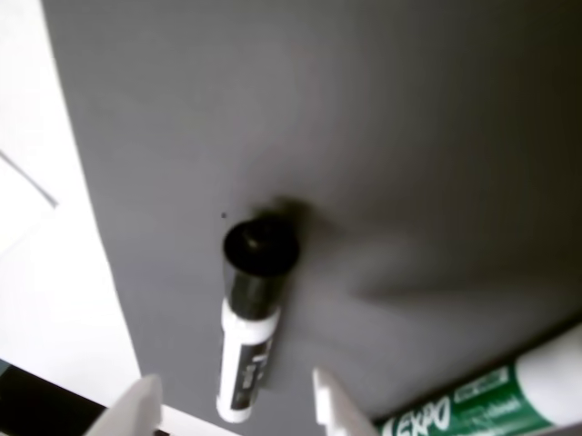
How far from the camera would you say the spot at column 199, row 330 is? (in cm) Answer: approx. 13.7 cm
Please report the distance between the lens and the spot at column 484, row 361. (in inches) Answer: approx. 3.7 in
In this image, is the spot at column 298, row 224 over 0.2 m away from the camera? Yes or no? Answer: no
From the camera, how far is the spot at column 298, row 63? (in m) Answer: approx. 0.055 m
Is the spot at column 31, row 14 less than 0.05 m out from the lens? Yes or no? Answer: no
